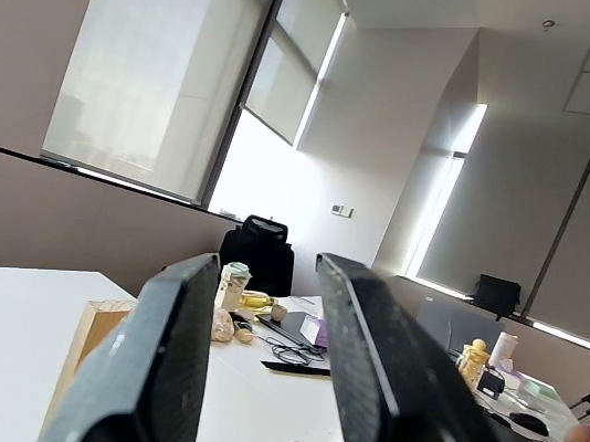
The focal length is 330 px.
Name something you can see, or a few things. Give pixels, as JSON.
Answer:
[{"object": "black bag", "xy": [259, 251]}]

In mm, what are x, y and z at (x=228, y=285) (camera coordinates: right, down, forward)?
(-181, 175, 886)

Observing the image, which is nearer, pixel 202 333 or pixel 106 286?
pixel 202 333

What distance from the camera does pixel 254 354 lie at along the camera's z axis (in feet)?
2.42

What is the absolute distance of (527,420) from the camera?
92.8 cm

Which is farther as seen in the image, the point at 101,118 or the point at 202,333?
the point at 101,118

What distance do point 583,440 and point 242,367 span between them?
34.41 inches

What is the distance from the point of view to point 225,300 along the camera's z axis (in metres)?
0.88

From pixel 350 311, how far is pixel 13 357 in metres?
0.57

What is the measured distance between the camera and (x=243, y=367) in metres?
0.66

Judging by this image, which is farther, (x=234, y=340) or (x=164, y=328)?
(x=234, y=340)

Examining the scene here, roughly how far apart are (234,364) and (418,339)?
668 mm

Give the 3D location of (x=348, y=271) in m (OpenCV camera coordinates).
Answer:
(0.012, 0.012, 0.078)

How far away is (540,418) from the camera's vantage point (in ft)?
3.32

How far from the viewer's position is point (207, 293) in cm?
8.7

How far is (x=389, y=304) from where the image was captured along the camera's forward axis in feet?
0.23

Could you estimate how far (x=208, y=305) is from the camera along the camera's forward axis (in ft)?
0.28
